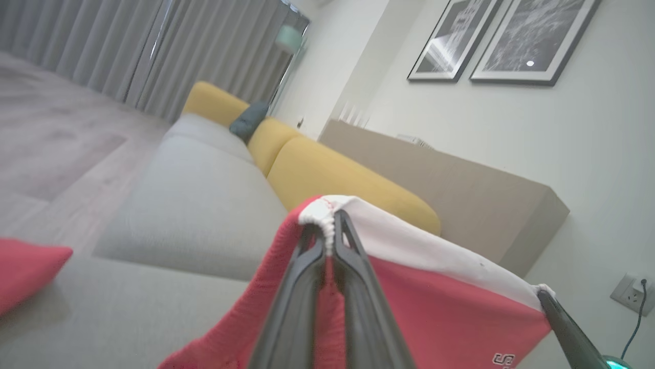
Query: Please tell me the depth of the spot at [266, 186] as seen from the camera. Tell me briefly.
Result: The spot at [266, 186] appears at a camera distance of 132.0 centimeters.
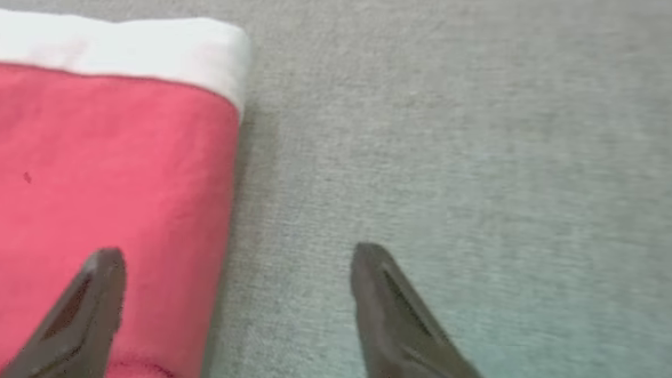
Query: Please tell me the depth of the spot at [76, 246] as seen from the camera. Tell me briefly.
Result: The spot at [76, 246] appears at a camera distance of 12.4 centimeters.
